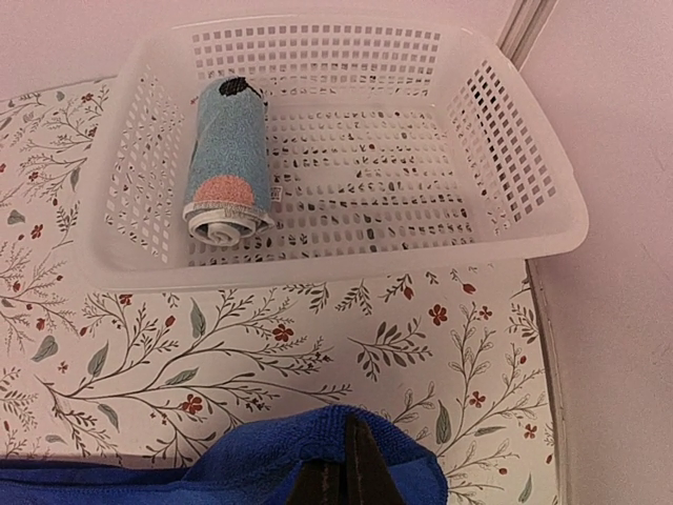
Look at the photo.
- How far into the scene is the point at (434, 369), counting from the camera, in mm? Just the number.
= 268
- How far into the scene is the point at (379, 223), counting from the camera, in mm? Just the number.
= 311
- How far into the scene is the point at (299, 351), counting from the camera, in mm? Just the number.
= 264
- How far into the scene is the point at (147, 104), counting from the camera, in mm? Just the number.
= 256
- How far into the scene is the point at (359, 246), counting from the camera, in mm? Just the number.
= 301
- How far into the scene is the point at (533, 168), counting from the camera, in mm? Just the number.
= 260
